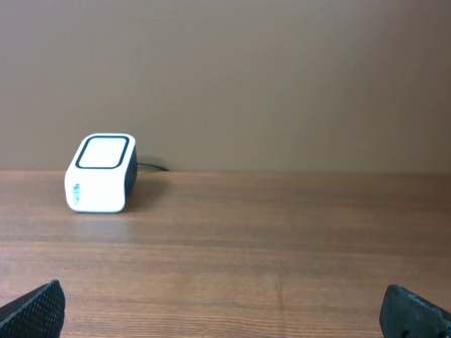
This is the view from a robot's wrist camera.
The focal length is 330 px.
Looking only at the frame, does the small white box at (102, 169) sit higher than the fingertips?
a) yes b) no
a

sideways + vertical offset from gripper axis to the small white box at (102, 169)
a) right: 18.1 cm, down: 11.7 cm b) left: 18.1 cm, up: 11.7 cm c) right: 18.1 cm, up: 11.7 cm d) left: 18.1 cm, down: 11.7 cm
d

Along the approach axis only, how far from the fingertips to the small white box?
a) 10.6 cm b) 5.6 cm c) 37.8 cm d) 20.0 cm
c

